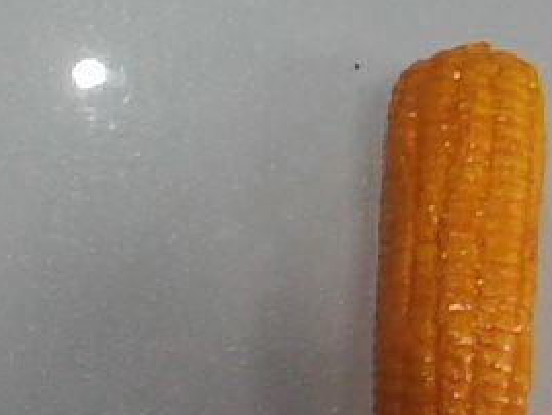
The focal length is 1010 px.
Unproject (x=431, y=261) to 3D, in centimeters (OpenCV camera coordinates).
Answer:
(4.0, 1.4, 26.1)

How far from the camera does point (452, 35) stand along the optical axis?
1.096 ft

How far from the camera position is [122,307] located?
0.969 ft

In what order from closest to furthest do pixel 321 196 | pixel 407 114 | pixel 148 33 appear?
pixel 407 114
pixel 321 196
pixel 148 33

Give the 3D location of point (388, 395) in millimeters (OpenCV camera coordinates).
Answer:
(28, 47, 255)

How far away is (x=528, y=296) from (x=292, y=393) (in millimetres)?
71

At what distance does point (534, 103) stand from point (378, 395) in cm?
8.9

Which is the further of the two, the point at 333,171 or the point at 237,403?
the point at 333,171

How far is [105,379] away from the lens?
0.286 meters

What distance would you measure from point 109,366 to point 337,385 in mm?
66

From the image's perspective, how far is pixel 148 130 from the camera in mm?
319

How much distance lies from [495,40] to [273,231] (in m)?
0.098

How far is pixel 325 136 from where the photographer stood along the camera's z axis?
31.9 centimetres

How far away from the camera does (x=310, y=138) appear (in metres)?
0.319

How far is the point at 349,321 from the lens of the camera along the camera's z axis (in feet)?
0.968

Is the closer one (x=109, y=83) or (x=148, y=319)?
(x=148, y=319)

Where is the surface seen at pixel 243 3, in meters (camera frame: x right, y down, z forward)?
(-0.011, -0.068, 0.339)

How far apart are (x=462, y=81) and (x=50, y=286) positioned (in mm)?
132

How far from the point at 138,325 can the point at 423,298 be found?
86 mm

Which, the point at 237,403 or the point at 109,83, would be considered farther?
the point at 109,83

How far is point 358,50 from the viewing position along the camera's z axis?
0.332 m

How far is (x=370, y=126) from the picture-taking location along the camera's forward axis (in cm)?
32.1

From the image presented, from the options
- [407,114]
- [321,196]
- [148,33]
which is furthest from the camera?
[148,33]
